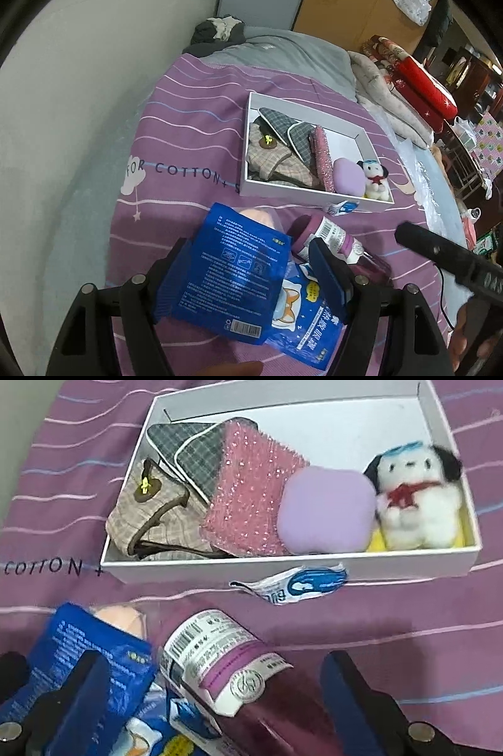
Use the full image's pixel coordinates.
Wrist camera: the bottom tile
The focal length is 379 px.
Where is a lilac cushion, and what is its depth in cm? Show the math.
Pixel: (325, 513)
Edges: (278, 510), (375, 510)
Size in pixels = 375 − 278 = 97 px
True size ≈ 6.2 cm
Distance = focal length × true size / size in pixels = 379 × 6.2 / 97 = 24.2 cm
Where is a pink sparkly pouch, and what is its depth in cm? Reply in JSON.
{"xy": [248, 494], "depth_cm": 24.5}
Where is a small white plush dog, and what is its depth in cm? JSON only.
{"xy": [414, 505], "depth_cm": 19.7}
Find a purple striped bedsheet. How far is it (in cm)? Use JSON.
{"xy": [481, 667], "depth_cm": 17.6}
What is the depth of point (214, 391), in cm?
34.2
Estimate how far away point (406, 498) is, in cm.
20.1
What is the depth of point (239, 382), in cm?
33.1
